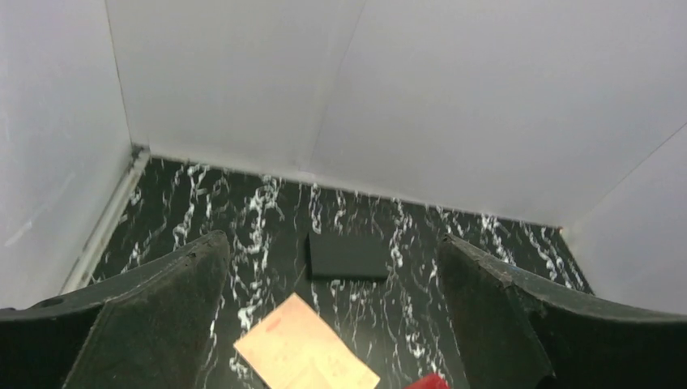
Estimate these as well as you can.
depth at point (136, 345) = 8.3cm
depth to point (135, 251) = 61.7cm
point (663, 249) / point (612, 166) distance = 21.9cm
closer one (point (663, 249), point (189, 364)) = point (189, 364)
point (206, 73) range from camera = 67.9cm
